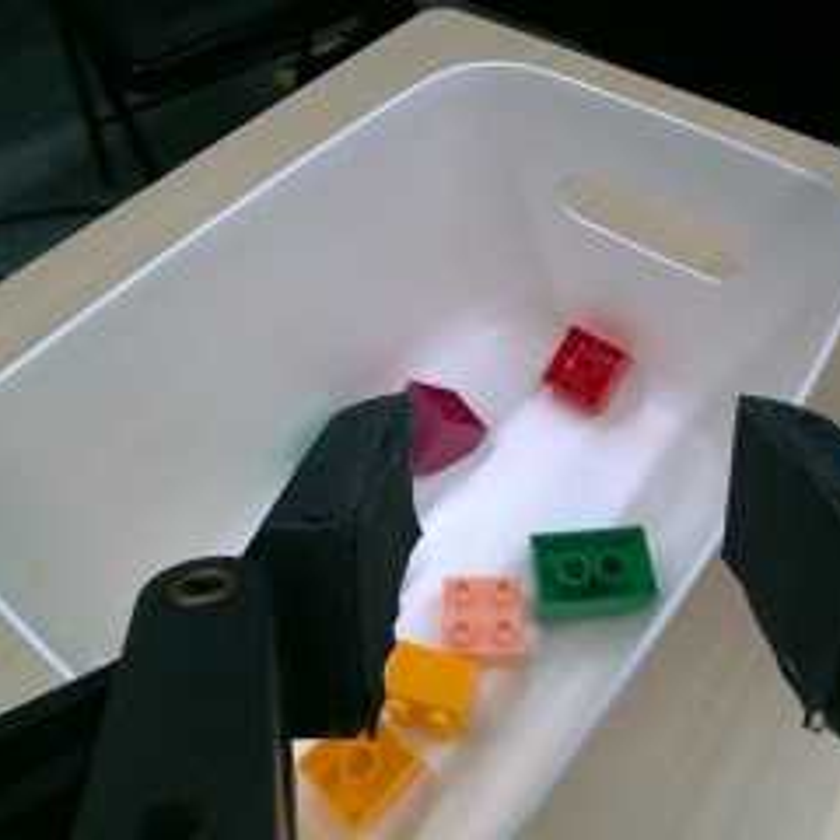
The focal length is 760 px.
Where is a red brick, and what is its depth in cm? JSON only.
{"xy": [586, 369], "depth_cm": 36.8}
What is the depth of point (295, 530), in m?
0.07
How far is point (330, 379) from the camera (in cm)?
33.4
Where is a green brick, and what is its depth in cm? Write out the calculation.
Pixel: (596, 572)
Edge pixels: (533, 579), (651, 567)
Span in the image = sqrt((651 - 533)^2 + (579 - 567)^2) = 119 px
Physical span: about 4.9 cm
Distance = focal length * physical span / span in the image = 760 * 4.9 / 119 = 31.3 cm
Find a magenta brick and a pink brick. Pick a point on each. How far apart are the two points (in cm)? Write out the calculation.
Magenta brick: pixel (446, 425), depth: about 33.4 cm
Pink brick: pixel (488, 617), depth: about 29.5 cm
Gap in the image plane: about 7.7 cm
Depth gap = 33.4 - 29.5 = 3.9 cm
Distance = sqrt(gap in the image plane^2 + depth gap^2) = sqrt(7.7^2 + 3.9^2) = 8.6 cm
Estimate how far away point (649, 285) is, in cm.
33.9
